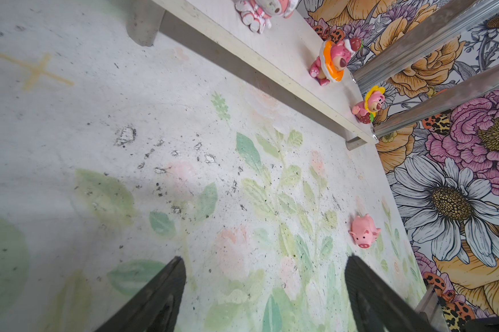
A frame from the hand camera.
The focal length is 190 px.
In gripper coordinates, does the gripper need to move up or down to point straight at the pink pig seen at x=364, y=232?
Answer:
Down.
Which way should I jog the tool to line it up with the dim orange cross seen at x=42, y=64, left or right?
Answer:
Left.
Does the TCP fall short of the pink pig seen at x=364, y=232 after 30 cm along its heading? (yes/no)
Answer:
No.
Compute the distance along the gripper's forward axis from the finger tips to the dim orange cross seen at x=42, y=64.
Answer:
Approximately 3.2 in.
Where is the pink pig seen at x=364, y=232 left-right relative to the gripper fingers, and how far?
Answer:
6.6 in right.
